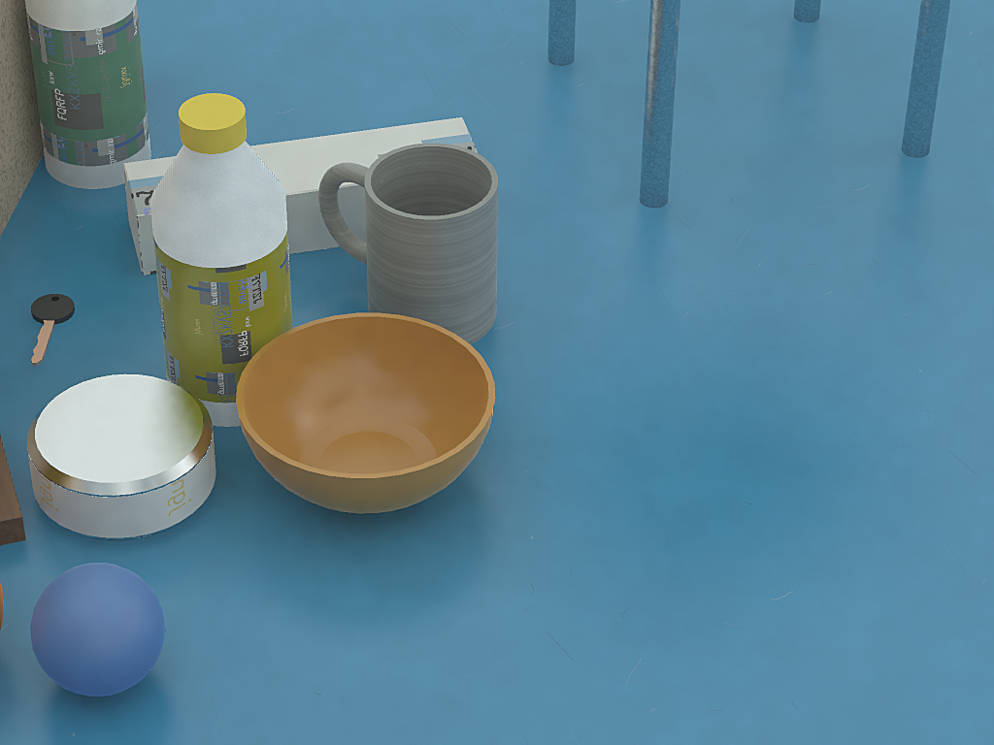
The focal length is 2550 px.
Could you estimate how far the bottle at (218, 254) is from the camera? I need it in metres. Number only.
1.16

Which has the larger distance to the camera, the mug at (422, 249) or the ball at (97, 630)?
mug

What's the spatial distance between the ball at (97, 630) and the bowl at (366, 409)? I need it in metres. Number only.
0.22

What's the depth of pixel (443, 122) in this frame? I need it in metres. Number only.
1.36

